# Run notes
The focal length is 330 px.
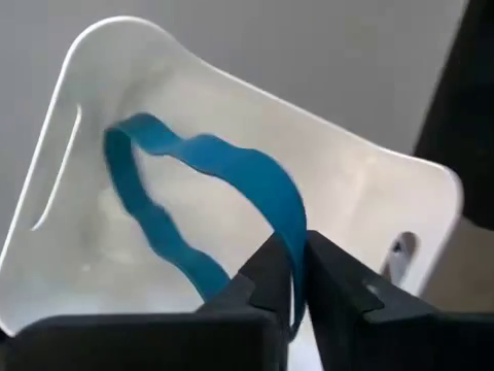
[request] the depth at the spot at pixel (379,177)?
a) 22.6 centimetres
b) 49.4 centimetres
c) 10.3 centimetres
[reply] a
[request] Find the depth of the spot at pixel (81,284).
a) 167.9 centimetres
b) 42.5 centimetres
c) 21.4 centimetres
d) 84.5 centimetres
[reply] c
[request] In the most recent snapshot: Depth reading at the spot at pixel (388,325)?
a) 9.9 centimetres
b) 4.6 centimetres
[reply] b
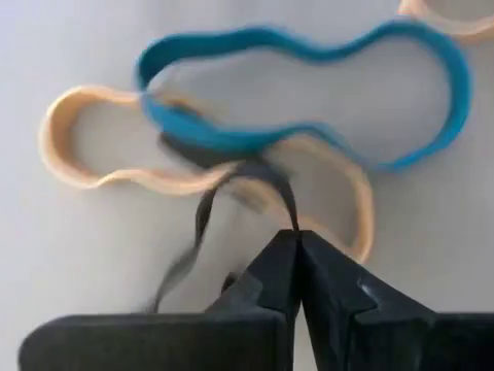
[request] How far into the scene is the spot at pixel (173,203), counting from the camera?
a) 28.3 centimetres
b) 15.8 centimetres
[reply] b
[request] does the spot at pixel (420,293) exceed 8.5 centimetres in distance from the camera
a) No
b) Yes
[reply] b
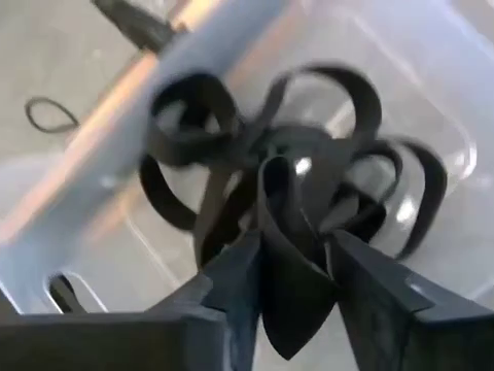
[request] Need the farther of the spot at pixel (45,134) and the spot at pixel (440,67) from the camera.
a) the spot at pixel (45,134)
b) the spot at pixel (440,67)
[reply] a
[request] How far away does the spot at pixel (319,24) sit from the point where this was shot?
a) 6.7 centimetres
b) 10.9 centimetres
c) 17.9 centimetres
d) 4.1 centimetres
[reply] c
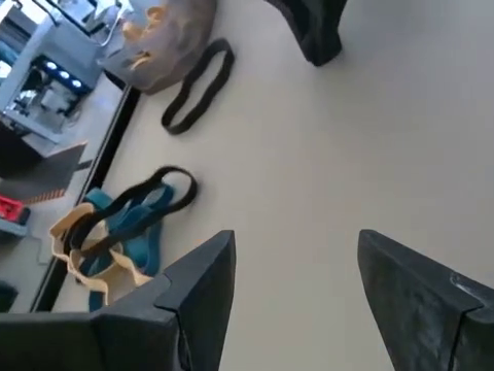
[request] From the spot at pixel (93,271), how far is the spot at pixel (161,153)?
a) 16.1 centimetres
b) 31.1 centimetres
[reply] a
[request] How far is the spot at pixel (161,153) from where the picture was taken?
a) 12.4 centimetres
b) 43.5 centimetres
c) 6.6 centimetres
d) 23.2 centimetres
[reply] b
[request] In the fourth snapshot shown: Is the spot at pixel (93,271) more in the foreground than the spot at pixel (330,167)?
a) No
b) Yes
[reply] a
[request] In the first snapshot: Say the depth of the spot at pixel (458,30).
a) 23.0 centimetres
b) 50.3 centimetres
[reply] a
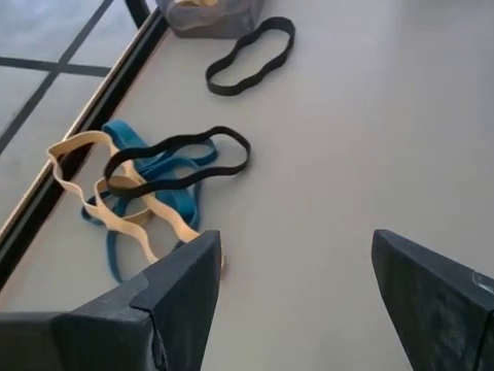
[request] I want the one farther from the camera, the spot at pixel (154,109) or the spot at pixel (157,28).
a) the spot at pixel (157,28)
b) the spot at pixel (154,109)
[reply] a
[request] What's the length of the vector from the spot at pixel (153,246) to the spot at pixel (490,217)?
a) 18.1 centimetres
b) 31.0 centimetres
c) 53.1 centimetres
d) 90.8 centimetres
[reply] b
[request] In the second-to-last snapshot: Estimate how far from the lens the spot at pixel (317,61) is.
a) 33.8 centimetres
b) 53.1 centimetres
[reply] a
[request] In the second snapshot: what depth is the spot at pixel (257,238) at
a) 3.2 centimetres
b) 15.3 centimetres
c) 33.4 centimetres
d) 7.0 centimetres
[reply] b
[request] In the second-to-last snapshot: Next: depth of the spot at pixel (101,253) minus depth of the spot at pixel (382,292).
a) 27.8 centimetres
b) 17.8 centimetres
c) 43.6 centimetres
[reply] a
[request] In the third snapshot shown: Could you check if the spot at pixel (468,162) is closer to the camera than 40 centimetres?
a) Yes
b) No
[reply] a
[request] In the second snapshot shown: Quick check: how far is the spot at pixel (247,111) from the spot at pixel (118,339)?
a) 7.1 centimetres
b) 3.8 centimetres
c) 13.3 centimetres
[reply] c
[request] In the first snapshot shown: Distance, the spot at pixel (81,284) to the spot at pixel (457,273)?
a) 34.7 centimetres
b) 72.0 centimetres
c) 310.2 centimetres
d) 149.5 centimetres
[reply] d
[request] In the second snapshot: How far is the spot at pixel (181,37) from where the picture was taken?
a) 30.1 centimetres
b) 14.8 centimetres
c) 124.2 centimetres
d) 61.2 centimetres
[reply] b
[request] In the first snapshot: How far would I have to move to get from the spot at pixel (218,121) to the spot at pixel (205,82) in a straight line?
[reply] 2.5 centimetres
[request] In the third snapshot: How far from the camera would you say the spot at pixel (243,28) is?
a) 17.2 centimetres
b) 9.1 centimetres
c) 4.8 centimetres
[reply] a
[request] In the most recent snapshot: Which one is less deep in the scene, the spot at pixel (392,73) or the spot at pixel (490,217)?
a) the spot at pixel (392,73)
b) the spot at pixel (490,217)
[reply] b
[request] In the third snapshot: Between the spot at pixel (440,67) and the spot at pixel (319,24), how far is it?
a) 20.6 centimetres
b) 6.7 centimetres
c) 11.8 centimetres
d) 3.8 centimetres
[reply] b
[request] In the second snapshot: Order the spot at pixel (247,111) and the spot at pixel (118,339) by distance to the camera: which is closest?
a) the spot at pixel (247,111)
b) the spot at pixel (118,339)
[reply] b
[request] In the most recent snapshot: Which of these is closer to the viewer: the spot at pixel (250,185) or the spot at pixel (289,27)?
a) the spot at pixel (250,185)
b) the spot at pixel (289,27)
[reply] a
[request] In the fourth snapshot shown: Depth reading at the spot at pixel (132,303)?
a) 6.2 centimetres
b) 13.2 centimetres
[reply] a
